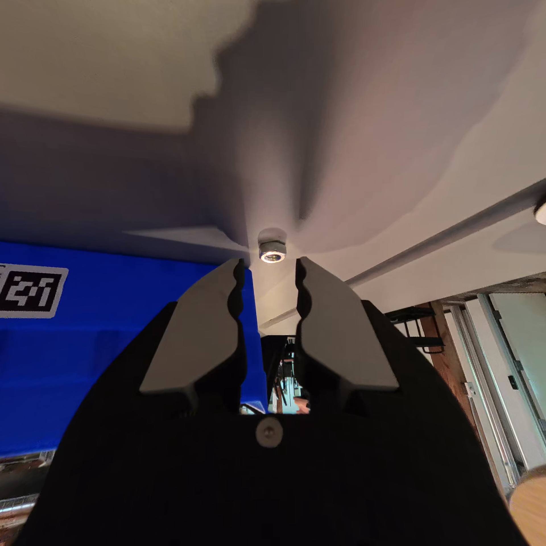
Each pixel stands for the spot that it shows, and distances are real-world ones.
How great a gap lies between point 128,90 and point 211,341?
0.078 metres

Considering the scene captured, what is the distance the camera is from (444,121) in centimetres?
7.7

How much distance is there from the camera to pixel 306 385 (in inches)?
3.04

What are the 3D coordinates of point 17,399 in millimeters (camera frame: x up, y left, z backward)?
(-57, 115, -103)

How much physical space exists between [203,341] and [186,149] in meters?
0.068

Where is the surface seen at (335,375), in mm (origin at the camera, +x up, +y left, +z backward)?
(-30, -18, -66)

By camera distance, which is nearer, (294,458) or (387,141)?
(294,458)

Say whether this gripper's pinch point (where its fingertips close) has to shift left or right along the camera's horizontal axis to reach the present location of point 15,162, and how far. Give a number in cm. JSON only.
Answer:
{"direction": "left", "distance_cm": 9.3}

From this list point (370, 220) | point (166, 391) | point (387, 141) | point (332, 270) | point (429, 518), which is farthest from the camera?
point (332, 270)

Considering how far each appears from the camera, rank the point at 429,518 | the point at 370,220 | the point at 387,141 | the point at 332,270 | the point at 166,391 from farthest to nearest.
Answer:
the point at 332,270
the point at 370,220
the point at 387,141
the point at 166,391
the point at 429,518

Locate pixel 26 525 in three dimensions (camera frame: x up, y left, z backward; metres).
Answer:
(-0.046, 0.045, -0.041)

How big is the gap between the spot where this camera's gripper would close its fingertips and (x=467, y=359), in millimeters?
4884

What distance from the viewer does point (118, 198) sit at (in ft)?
0.344

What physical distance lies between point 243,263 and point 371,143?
0.384ft

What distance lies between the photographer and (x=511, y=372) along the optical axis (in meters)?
2.801

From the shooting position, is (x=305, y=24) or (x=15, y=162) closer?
(x=305, y=24)

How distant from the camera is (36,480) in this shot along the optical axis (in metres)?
4.198

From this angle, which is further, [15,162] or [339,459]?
[15,162]

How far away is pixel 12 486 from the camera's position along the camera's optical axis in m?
4.113

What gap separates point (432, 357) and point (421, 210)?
292.0 cm

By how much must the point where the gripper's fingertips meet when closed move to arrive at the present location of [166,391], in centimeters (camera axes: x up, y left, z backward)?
(-3.8, 2.7, 8.3)

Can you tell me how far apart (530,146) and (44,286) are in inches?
9.28

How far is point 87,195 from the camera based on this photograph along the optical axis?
0.336ft

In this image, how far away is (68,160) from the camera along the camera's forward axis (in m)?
0.085

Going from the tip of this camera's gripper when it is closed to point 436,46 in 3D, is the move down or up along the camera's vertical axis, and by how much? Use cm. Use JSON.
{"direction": "up", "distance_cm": 5.2}

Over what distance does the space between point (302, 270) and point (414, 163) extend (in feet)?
0.214

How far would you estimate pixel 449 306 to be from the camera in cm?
391.8
